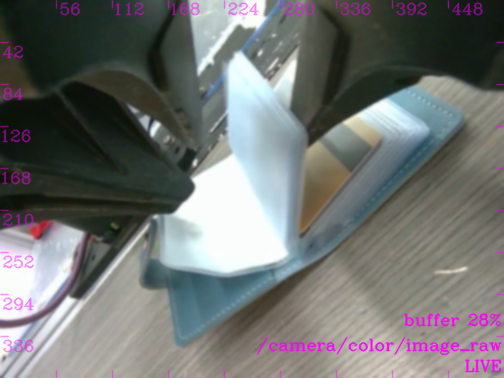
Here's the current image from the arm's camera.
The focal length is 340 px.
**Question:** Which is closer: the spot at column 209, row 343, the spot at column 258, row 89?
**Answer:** the spot at column 258, row 89

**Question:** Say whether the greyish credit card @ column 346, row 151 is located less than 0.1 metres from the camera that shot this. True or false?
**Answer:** false

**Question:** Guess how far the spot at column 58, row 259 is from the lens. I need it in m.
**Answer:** 0.426 metres

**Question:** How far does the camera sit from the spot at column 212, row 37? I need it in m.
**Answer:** 0.354 metres

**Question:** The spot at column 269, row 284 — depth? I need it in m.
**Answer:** 0.150 metres

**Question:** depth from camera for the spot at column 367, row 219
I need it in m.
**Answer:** 0.142 metres

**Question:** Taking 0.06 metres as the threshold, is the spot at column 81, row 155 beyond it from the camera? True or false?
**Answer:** true

